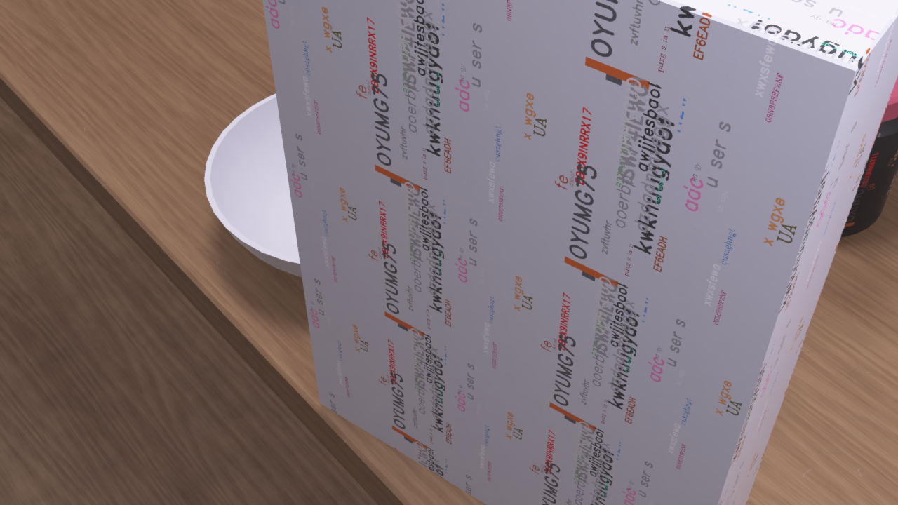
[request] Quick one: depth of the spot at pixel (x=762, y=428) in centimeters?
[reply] Approx. 41.4 cm.
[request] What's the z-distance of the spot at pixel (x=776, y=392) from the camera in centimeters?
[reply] Approx. 40.0 cm.
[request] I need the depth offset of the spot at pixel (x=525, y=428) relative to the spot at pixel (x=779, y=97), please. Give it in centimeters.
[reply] Approx. 16.5 cm.
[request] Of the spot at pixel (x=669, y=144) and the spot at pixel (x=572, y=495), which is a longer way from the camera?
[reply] The spot at pixel (x=572, y=495).
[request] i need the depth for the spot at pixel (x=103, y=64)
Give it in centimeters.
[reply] Approx. 73.8 cm.
